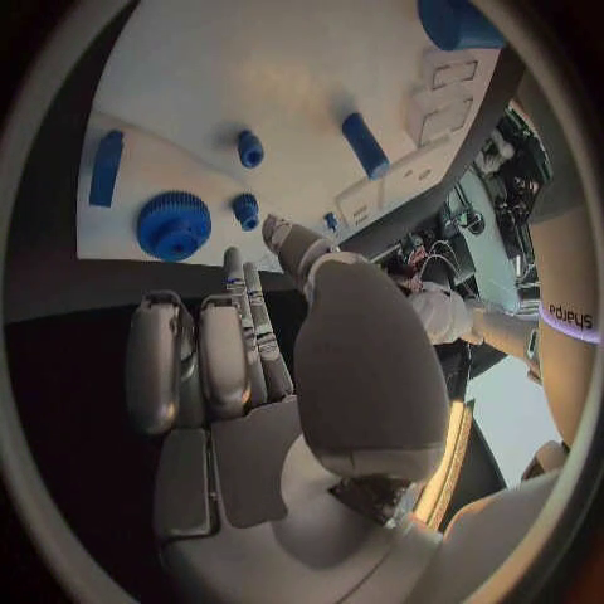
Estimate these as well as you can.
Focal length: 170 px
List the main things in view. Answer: Robotic hand, white surface, blue gears, blue cylindrical parts, robot arm, cables and equipment.
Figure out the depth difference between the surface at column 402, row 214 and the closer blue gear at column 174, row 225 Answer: ~242 millimeters
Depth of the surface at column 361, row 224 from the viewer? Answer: ~300 millimeters
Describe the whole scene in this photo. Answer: A grey robotic hand with several fingers reaches toward a white board or tabletop holding several blue parts, including gears and cylindrical pieces. Another robotic arm with a dark label and a purple-lit band is on the right, with a cluttered background of cables and equipment behind it. The view is circular, with dark corners, as if through a wide-angle lens.
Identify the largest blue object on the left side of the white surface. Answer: It is a blue gear with fine teeth around its edge.
